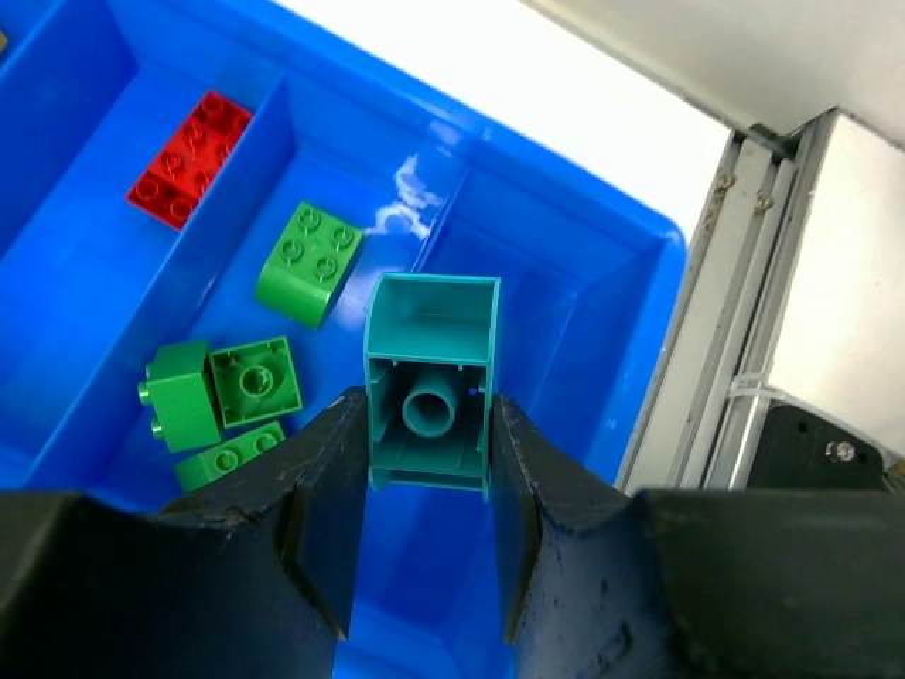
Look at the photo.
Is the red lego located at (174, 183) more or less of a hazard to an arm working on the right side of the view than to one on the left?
less
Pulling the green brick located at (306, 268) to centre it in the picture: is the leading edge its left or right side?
right
